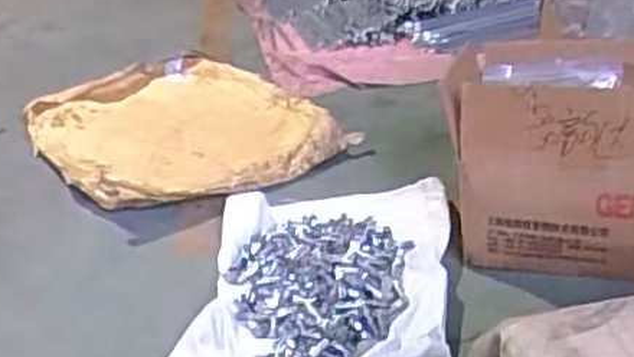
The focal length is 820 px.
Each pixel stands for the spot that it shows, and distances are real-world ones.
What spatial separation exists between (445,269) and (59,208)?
0.807 m

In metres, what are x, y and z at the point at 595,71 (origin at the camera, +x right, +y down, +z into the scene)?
(0.416, -0.160, 1.208)

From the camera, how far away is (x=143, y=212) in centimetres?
149.1

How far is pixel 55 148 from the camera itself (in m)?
1.783

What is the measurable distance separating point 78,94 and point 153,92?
0.180 meters

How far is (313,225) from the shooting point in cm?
134.9

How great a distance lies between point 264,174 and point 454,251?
490mm

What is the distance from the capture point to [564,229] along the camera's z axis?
1095 millimetres

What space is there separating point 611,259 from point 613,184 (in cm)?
11.7

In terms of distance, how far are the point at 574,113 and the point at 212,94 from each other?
3.942 ft

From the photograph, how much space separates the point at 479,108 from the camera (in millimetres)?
1119

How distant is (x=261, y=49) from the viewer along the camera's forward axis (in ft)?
7.773

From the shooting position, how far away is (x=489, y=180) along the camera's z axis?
44.79 inches

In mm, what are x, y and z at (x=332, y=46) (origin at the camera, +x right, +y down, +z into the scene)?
(43, -372, 2313)

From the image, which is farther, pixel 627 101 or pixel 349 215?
pixel 349 215

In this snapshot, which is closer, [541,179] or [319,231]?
[541,179]

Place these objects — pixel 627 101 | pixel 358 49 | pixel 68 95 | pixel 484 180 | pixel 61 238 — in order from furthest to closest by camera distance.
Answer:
pixel 358 49, pixel 68 95, pixel 61 238, pixel 484 180, pixel 627 101

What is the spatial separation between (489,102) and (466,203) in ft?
0.490

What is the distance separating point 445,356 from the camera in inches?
38.66

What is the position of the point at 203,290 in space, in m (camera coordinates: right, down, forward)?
(-0.175, 0.173, 1.281)

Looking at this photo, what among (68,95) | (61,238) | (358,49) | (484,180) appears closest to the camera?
(484,180)

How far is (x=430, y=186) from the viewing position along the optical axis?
4.469 feet

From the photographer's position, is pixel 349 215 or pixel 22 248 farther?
pixel 22 248
